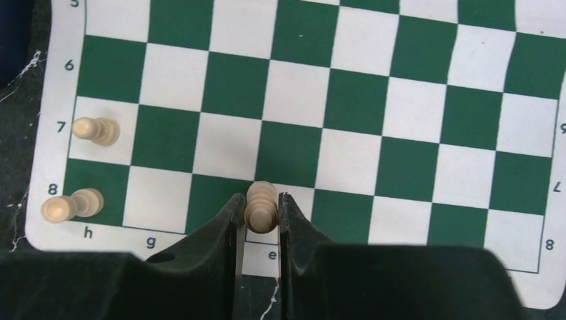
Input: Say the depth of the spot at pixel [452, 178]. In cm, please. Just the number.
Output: 19.3
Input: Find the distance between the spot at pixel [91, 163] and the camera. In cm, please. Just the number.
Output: 18.1
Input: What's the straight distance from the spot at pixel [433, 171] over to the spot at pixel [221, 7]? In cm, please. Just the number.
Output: 16.4
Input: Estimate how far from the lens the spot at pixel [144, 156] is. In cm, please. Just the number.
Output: 18.3
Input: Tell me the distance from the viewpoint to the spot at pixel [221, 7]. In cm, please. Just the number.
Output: 18.6
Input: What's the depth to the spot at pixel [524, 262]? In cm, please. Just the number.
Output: 19.6
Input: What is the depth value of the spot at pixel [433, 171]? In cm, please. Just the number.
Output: 19.3
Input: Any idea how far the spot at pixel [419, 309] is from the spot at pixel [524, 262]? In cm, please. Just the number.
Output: 22.3
